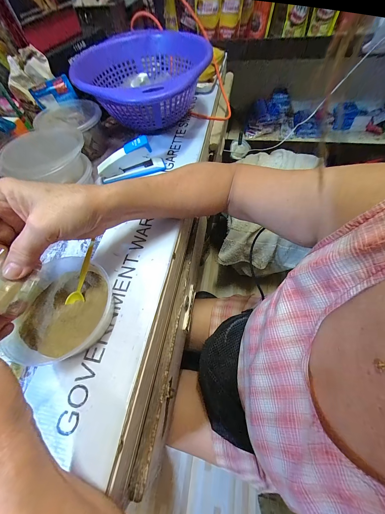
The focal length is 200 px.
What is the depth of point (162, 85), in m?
0.380
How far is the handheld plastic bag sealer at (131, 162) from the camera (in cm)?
35.1
